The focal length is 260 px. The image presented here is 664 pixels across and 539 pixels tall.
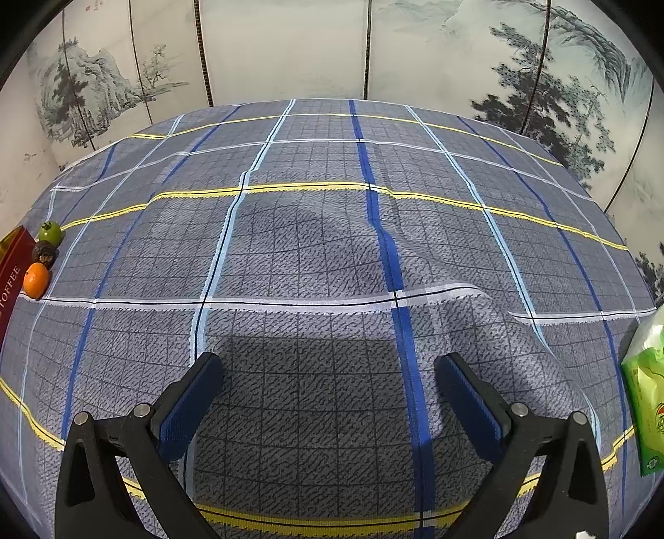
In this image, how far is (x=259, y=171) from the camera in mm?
211

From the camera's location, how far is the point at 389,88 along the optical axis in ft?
1.883

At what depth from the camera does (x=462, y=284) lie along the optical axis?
12.1cm

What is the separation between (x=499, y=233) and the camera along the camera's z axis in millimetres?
169

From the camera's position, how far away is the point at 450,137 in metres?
0.287

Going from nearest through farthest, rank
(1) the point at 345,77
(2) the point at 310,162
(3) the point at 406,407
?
(3) the point at 406,407 < (2) the point at 310,162 < (1) the point at 345,77

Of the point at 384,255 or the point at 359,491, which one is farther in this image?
the point at 384,255

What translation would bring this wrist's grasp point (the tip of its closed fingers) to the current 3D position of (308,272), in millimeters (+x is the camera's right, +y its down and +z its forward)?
(-13, -42, 12)

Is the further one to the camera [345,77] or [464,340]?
[345,77]

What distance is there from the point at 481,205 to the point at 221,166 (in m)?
0.251

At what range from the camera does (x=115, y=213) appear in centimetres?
19.1

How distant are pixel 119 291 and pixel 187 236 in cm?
6.6

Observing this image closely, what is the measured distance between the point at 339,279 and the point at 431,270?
0.163 ft

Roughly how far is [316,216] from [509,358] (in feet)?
0.475

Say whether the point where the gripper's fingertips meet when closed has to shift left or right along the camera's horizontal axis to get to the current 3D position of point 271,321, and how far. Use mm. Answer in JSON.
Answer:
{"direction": "left", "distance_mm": 31}

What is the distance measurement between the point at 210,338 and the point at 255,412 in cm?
4.5

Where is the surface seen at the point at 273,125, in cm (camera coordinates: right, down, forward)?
(-7.7, -21.1, 29.3)

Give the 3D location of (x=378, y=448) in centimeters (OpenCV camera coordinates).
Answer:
(2.0, 7.0, 9.0)

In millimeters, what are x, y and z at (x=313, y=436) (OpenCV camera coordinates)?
(-7, 65, 93)

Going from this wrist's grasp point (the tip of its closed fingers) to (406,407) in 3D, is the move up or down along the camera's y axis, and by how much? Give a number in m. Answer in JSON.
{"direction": "down", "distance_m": 0.019}

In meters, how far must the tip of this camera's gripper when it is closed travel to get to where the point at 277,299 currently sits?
0.040

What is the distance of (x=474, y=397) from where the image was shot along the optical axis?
0.071 m

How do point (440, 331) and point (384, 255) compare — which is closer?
point (440, 331)

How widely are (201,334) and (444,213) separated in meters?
0.184

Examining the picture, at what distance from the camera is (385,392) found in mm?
104

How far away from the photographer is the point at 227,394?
0.103 meters

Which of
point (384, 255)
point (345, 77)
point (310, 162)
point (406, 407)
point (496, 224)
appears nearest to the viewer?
point (406, 407)
